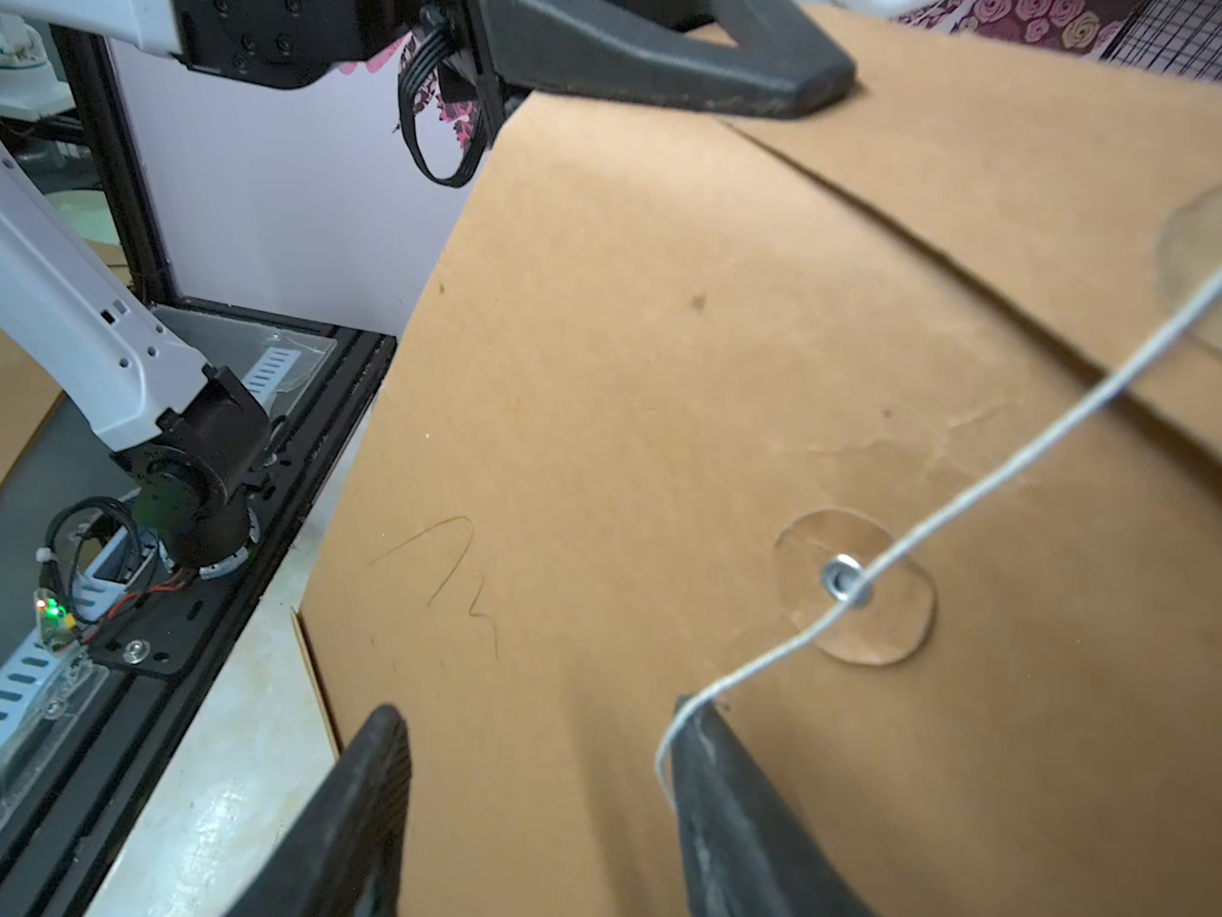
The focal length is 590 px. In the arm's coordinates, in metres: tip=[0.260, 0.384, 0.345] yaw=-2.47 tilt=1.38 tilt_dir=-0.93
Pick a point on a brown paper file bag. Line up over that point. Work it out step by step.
Brown paper file bag: pixel (724, 337)
Spot straight below the gripper: (482, 914)
Error right in the picture ≈ 0.024 m
Error up in the picture ≈ 0.043 m
Picture right, in the arm's axes = (cos(yaw), sin(yaw)) = (cos(-2.47), sin(-2.47)) = (-0.783, -0.622)
Picture up, in the arm's axes = (-sin(yaw), cos(yaw)) = (0.622, -0.783)
Move = error right × picture right + error up × picture up = 0.024 × (-0.783, -0.622) + 0.043 × (0.622, -0.783) = (0.008, -0.049) m
New position = tip + move = (0.260, 0.384) + (0.008, -0.049) = (0.268, 0.335) m
Length of the move = √(0.008² + (-0.049)²) = 0.050 m
Lined up before the move (within 0.02 m)? 0.050 ≥ 0.02, so no
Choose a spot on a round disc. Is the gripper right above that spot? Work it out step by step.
Round disc: pixel (882, 629)
Spot straight below the gripper: (482, 914)
Error right in the picture ≈ 0.044 m
Error up in the picture ≈ 0.004 m
Picture right, in the arm's axes = (cos(yaw), sin(yaw)) = (cos(-2.47), sin(-2.47)) = (-0.783, -0.622)
Picture up, in the arm's axes = (-sin(yaw), cos(yaw)) = (0.622, -0.783)
Move = error right × picture right + error up × picture up = 0.044 × (-0.783, -0.622) + 0.004 × (0.622, -0.783) = (-0.032, -0.030) m
New position = tip + move = (0.260, 0.384) + (-0.032, -0.030) = (0.228, 0.354) m
Length of the move = √((-0.032)² + (-0.030)²) = 0.044 m
Lined up (within 0.02 m)? 0.044 ≥ 0.02, so no
